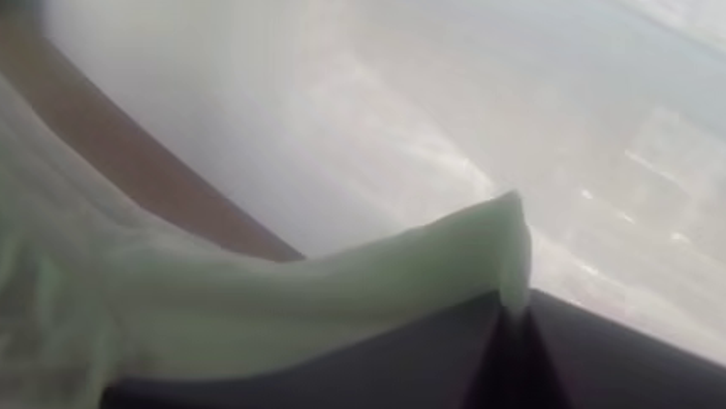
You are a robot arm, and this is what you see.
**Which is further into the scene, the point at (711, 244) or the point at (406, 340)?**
point at (711, 244)

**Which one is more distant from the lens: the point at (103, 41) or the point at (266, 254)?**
point at (103, 41)

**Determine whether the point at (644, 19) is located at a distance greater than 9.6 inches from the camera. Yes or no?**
Yes

